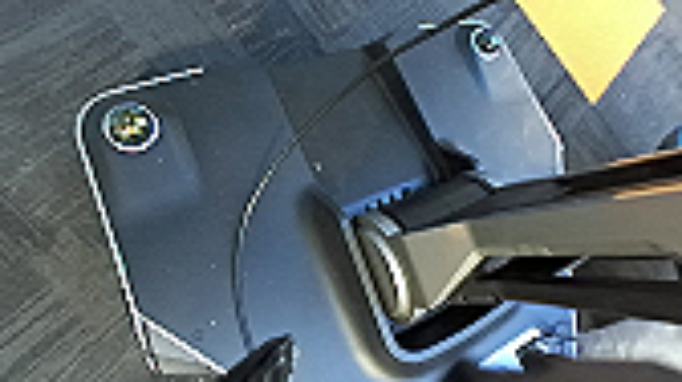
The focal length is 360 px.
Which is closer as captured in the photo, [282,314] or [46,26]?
[282,314]

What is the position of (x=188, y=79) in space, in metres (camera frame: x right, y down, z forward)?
(-0.178, -0.147, 0.437)

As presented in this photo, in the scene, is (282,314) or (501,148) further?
(501,148)

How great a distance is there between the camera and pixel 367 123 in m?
0.517

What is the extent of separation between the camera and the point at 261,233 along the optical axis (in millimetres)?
420

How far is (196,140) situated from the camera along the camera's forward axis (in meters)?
0.423

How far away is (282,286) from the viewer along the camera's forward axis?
41.1 centimetres

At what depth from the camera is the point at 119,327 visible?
0.595m

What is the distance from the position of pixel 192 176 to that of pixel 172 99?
96 mm

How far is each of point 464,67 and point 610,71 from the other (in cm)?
98.8

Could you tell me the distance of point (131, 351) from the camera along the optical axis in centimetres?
59.6

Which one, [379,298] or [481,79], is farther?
[481,79]

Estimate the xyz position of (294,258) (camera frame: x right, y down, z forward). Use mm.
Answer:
(-49, 66, 422)

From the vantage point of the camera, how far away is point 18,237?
0.564 metres

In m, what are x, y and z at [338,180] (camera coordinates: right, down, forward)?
(0.004, -0.027, 0.482)

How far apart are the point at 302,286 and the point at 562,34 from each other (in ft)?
3.882

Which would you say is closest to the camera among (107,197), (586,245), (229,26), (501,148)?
(586,245)

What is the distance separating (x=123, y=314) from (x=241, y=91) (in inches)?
16.74

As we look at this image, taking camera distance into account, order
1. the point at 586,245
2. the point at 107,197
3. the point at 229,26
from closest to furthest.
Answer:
the point at 586,245, the point at 107,197, the point at 229,26

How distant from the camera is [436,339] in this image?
427mm

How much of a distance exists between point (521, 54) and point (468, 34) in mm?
607

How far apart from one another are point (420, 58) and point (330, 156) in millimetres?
210

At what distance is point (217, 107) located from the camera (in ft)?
1.444
